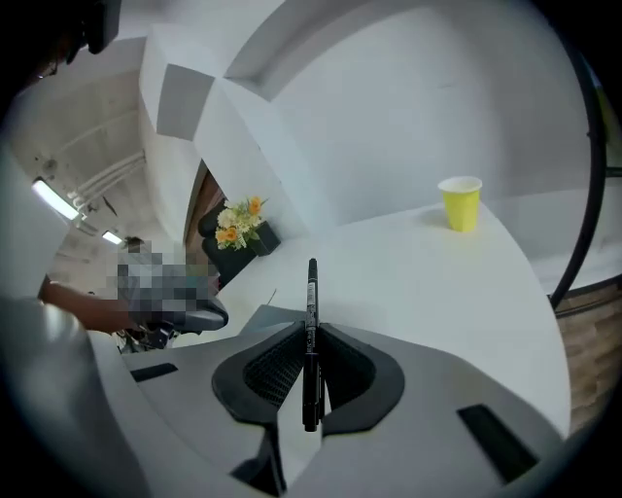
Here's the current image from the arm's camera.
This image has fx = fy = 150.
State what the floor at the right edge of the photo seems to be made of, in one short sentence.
The floor seems to be made of wood or a wood-look material.

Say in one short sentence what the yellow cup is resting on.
The yellow cup is on the white table.

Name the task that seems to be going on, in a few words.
Gripping and moving a pen

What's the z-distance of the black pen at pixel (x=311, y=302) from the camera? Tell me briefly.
The depth is 12.2 centimetres.

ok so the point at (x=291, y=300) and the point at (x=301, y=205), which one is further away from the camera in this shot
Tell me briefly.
The point at (x=301, y=205) is further.

